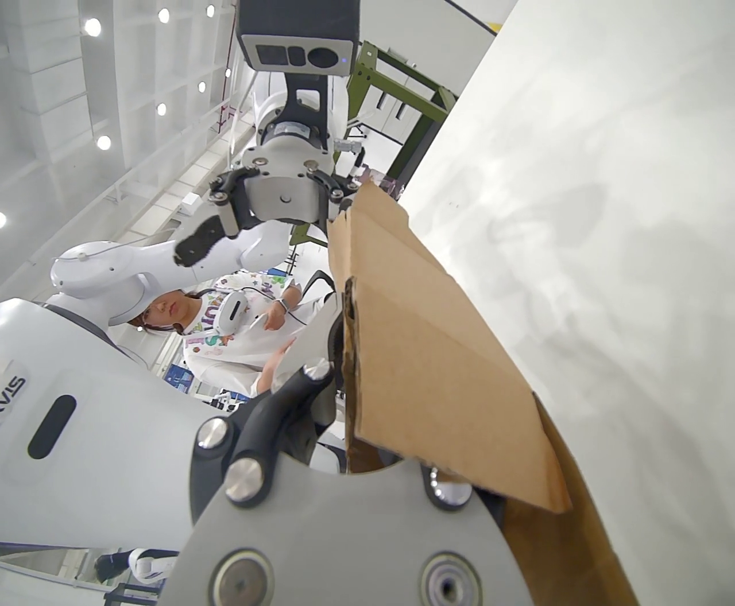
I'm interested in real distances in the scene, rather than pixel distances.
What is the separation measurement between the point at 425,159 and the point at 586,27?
0.995 feet

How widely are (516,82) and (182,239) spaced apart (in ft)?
1.32

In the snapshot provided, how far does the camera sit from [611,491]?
0.461ft

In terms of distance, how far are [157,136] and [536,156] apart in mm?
6426

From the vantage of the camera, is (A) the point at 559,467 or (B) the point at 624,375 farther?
(B) the point at 624,375

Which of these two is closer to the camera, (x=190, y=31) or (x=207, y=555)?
(x=207, y=555)

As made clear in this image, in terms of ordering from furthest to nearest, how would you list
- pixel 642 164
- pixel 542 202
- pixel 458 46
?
1. pixel 458 46
2. pixel 542 202
3. pixel 642 164

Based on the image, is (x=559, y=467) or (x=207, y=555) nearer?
(x=207, y=555)

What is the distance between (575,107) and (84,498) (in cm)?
65.9

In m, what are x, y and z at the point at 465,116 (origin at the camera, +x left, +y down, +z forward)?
(-0.161, -0.267, 0.420)

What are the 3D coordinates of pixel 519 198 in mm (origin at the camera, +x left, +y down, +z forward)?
(-160, -91, 276)

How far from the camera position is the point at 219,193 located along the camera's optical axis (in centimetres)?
18.9

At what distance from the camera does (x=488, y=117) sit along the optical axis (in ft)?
1.19

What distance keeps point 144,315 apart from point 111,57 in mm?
5028

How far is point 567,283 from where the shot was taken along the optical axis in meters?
0.21

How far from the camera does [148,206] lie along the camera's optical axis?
4.90 metres

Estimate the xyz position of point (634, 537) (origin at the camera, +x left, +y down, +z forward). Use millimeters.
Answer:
(-144, 134, 122)

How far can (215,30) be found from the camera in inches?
187.31

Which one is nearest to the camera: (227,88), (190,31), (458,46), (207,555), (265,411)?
(207,555)

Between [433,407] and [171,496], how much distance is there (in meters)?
0.47

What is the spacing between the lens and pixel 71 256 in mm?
409

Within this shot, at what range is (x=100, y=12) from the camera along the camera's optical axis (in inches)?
118.55

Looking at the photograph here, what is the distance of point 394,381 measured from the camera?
0.225ft
